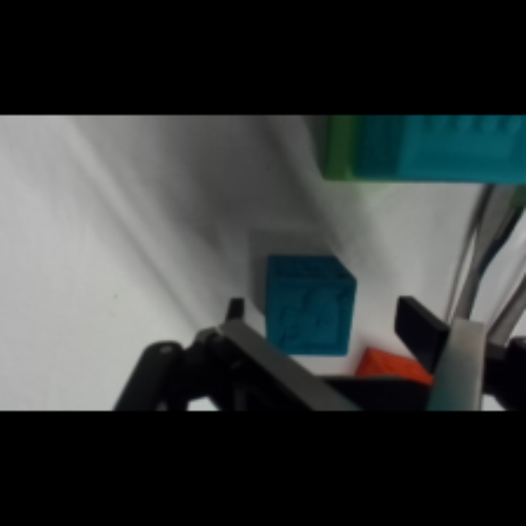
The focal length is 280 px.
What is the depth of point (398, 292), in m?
0.23
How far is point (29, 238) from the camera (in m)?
0.22
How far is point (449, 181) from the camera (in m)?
0.11
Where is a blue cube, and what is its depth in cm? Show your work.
Position in the image: (308, 299)
Opposite edges: (266, 306), (353, 306)
Size in pixels = 353 - 266 = 87 px
True size ~ 5.6 cm
Depth = focal length * true size / size in pixels = 280 * 5.6 / 87 = 18.0 cm
